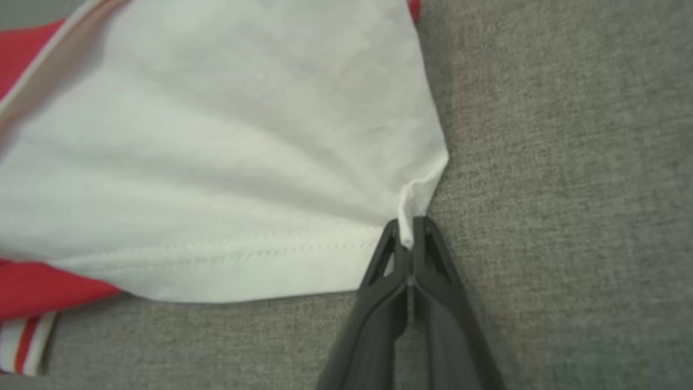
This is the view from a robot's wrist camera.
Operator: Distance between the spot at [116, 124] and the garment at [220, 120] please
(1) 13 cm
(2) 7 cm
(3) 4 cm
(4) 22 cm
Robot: 3
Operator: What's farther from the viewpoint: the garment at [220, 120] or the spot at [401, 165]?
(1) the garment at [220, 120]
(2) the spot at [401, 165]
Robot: 1
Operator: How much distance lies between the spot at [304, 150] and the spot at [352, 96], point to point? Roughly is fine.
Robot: 2 cm
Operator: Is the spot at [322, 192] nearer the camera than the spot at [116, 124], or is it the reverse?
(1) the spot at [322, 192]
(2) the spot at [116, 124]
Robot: 1
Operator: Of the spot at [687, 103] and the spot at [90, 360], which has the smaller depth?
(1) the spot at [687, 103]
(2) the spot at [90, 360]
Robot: 1
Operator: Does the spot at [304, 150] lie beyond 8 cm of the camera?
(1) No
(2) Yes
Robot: 2
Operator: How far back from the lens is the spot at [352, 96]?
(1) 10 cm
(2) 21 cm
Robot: 1
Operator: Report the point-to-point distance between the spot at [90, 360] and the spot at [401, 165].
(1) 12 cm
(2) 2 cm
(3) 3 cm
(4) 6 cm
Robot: 1
